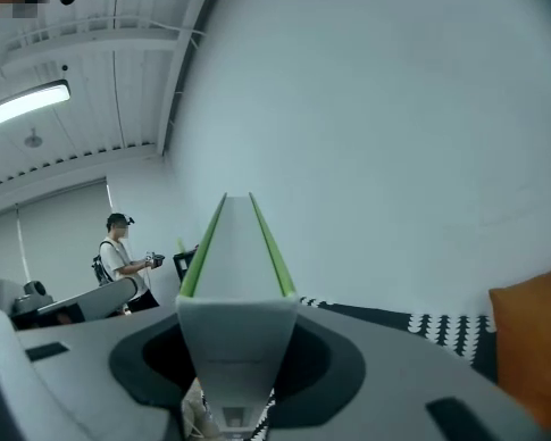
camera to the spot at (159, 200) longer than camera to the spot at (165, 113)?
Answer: yes
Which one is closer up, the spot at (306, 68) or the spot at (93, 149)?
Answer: the spot at (306, 68)
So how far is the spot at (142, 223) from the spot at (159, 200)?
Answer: 0.46m
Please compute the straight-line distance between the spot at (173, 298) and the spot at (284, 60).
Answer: 2.98m
